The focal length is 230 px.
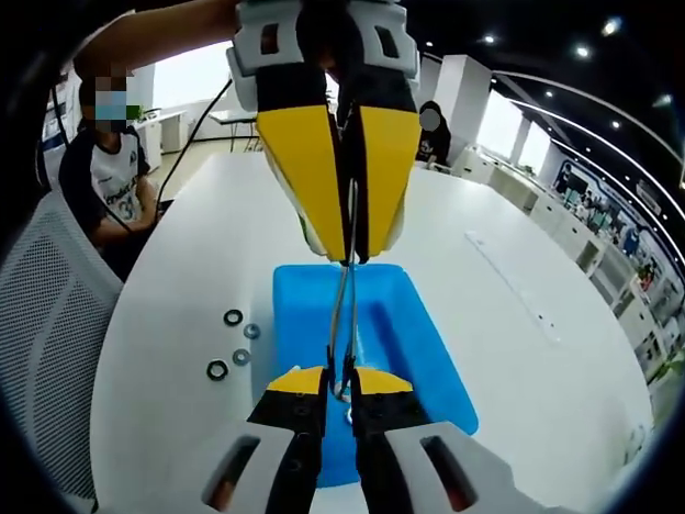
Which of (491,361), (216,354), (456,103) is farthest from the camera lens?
(456,103)

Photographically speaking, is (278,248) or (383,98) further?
(278,248)

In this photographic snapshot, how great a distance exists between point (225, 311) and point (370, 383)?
0.174 meters

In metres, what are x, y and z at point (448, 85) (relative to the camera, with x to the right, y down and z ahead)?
(1.936, -3.191, 3.091)

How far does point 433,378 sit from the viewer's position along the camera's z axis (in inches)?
6.06

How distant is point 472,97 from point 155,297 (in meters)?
4.945

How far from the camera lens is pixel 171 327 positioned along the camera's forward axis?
17.2 centimetres

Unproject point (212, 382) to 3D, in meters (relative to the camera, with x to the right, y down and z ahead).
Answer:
(-0.105, 0.100, 0.146)

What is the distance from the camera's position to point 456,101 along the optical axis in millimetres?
3115

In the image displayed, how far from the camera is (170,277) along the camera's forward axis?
0.713 feet

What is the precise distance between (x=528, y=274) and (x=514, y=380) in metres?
0.289

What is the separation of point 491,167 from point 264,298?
3.256m

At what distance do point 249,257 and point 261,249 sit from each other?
2.1 cm

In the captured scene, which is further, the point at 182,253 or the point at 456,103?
the point at 456,103

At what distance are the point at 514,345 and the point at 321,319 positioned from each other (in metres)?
0.250

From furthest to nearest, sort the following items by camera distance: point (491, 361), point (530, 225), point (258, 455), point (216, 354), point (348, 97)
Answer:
point (530, 225) > point (491, 361) > point (216, 354) > point (348, 97) > point (258, 455)

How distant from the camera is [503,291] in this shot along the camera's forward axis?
310 mm

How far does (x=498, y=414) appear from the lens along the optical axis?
0.498 ft

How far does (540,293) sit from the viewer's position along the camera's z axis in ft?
1.072

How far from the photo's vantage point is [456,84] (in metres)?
2.932

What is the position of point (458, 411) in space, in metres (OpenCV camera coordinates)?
(0.081, 0.107, 0.121)

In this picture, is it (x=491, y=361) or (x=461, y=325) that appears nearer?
(x=491, y=361)

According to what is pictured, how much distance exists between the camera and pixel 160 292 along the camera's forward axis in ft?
0.650
